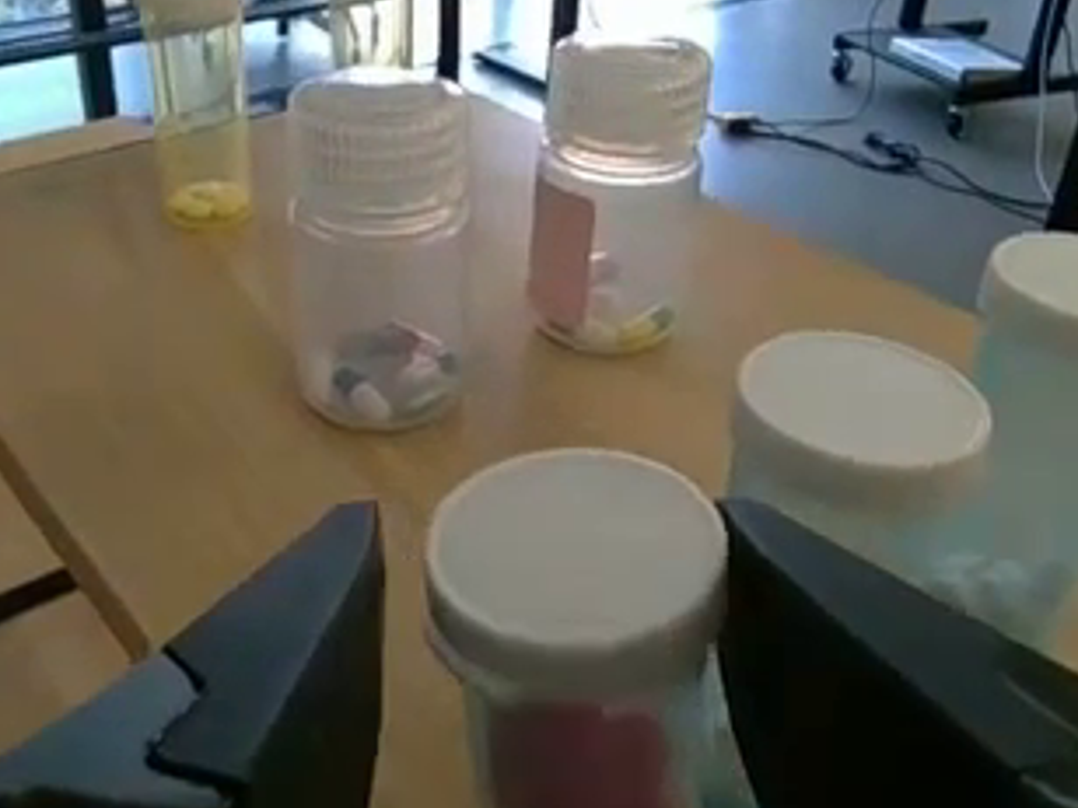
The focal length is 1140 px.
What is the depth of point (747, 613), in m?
0.09
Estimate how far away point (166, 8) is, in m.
0.26
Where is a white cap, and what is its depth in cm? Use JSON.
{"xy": [579, 543], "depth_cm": 9.8}
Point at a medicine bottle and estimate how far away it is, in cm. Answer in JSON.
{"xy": [624, 117], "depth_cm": 22.1}
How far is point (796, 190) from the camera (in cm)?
270.7
